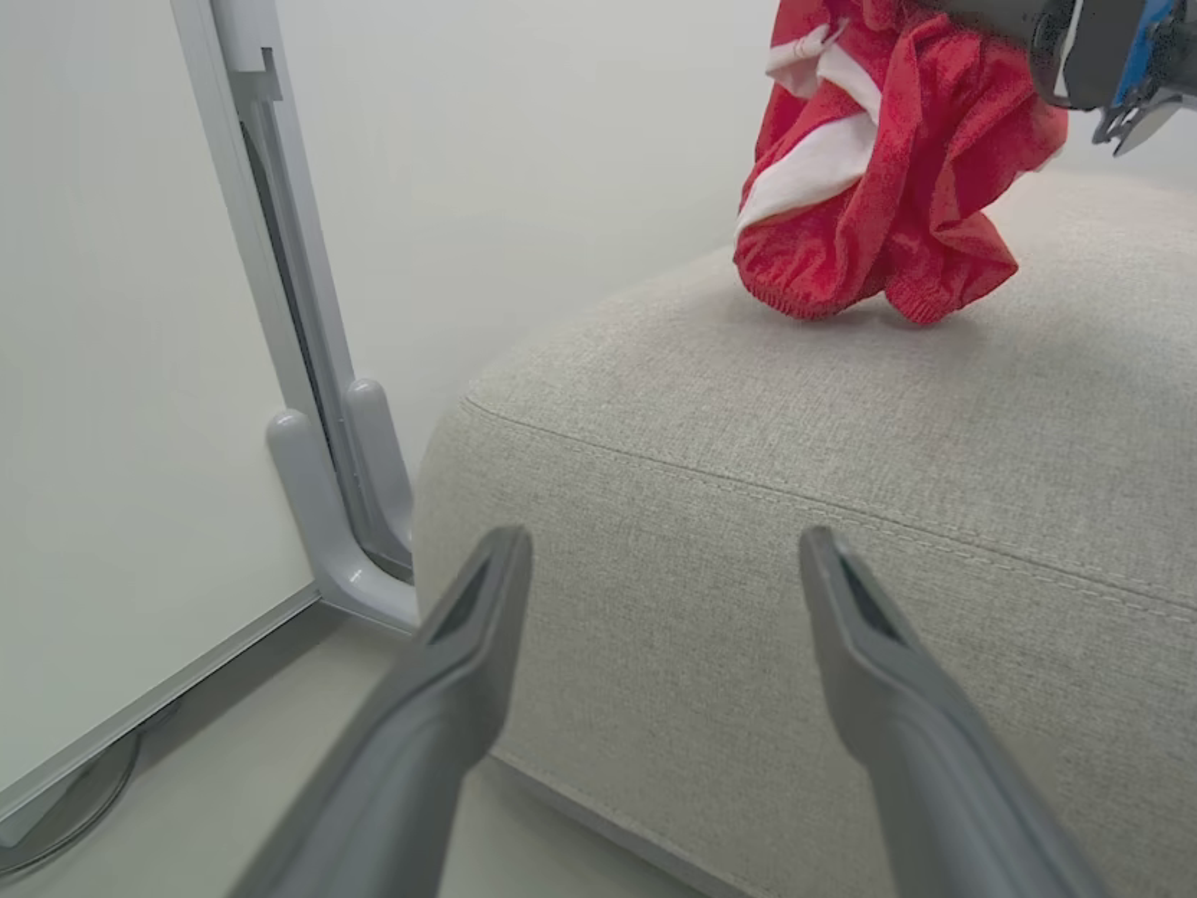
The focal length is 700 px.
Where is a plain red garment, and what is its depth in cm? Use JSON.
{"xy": [889, 159], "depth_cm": 30.6}
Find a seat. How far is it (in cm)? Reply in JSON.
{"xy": [1062, 477], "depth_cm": 25.7}
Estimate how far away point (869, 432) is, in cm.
28.6
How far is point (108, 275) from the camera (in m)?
0.438
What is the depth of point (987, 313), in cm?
36.2
